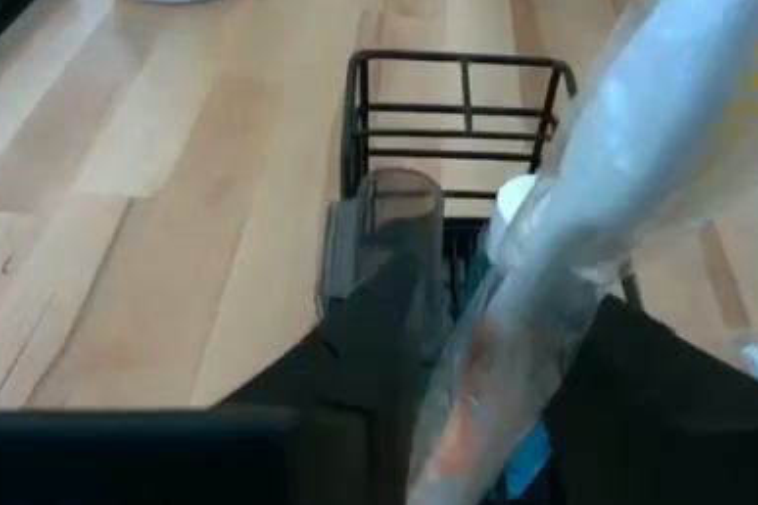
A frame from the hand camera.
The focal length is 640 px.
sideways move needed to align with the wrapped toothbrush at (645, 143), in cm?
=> 1.5 cm to the right
